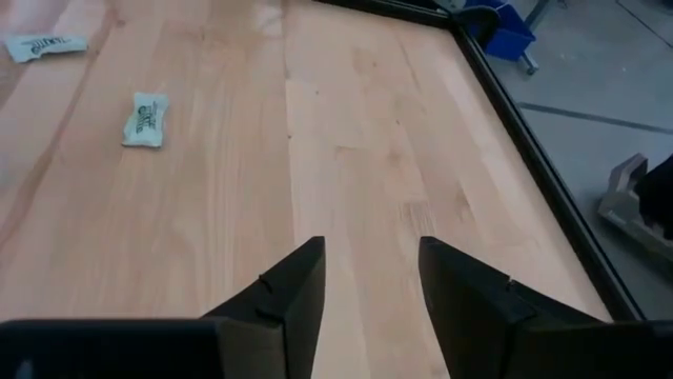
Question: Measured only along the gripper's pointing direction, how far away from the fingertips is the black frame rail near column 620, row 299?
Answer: 17 centimeters

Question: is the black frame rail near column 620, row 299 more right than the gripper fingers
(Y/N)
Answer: Y

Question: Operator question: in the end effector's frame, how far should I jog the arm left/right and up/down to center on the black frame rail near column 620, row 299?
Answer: 26 centimeters to the right, 15 centimeters down

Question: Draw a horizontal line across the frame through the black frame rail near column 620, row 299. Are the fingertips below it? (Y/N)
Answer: N

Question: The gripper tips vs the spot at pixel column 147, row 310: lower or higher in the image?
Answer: higher

